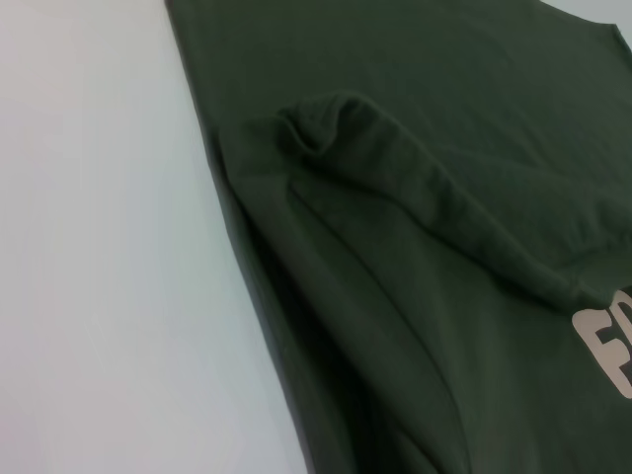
From the camera, how far is the surface at column 292, row 147?
=> 26.9 cm
Which one is less deep in the scene, the surface at column 201, row 423 or the surface at column 619, row 244?
=> the surface at column 201, row 423
What is the depth value of the surface at column 597, row 44?
=> 57.8 cm
Need depth of the surface at column 295, row 21 from the camera.
=> 33.5 cm
Estimate the depth separation of the surface at column 447, row 57 relative to the surface at column 114, row 184.
=> 19.4 cm
Find the real distance, not the image one, between the surface at column 597, row 44 and the surface at column 295, row 21.
=> 37.7 cm
